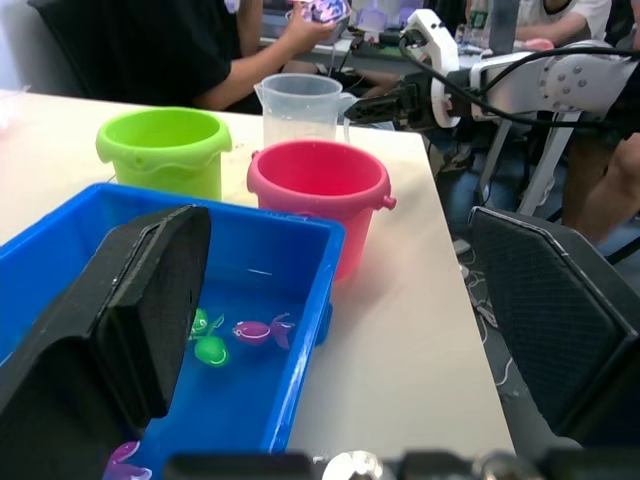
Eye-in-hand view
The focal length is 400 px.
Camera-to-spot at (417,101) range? 16 inches
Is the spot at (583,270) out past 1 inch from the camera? yes
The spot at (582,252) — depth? 3 inches
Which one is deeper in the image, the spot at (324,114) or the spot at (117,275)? the spot at (324,114)
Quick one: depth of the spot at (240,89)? 35 inches
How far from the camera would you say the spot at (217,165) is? 14 inches
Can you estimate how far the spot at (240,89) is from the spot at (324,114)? 22 inches
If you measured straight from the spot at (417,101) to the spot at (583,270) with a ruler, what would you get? 15 inches
